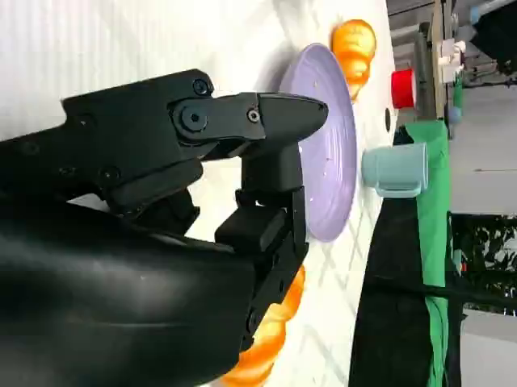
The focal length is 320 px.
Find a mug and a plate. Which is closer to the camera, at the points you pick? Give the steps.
Mug: at (396, 169), depth: about 50.2 cm
Plate: at (315, 74), depth: about 32.7 cm
Comparison: 32.7 < 50.2
Answer: plate
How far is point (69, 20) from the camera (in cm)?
13.2
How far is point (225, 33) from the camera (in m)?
0.219
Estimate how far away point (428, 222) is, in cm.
88.4
